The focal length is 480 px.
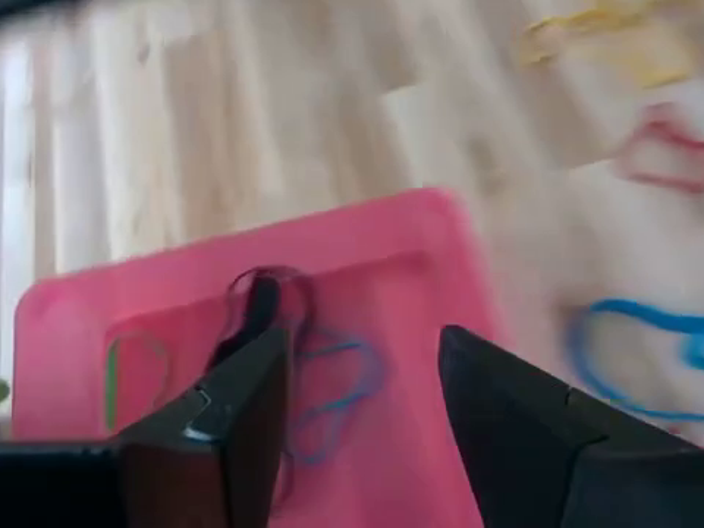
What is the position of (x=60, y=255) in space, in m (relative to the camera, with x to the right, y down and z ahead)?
(-0.216, -0.006, 0.341)

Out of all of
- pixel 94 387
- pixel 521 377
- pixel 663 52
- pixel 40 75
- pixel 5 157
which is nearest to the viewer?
pixel 521 377

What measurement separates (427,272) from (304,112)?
0.16 metres

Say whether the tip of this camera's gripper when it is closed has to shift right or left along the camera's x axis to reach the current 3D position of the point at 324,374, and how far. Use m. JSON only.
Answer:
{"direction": "left", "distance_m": 0.022}

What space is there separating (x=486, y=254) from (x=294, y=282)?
4.99 inches

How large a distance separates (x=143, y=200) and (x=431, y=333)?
0.762ft

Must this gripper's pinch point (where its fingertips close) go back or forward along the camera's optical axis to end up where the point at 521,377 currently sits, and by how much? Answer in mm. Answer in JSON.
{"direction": "back", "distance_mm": 31}

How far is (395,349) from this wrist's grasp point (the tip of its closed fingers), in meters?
0.19

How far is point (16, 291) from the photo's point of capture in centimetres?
33.5

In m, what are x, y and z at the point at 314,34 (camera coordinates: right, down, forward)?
(-0.031, -0.188, 0.389)

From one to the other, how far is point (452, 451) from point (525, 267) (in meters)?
0.12

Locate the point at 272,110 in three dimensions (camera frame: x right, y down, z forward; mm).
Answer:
(-62, -119, 368)

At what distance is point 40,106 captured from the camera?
0.39 meters

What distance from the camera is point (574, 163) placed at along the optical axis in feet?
1.08

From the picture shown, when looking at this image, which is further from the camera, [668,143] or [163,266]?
[668,143]

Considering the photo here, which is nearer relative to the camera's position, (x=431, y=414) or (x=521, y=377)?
(x=521, y=377)

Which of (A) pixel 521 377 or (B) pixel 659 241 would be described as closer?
(A) pixel 521 377

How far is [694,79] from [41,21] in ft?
1.79

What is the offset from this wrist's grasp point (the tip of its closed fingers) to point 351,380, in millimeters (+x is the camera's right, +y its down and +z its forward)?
(-6, 51, 180)

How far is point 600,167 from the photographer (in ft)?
1.07

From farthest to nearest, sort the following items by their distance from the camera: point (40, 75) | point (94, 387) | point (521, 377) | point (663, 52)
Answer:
point (40, 75) → point (663, 52) → point (94, 387) → point (521, 377)

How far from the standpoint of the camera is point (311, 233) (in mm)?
272

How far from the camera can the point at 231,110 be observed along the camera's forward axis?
0.37m

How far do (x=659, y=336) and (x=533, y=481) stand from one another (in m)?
0.26

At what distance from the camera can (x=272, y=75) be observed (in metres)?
0.38

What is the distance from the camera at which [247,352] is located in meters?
0.09

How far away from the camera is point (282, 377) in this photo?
0.295ft
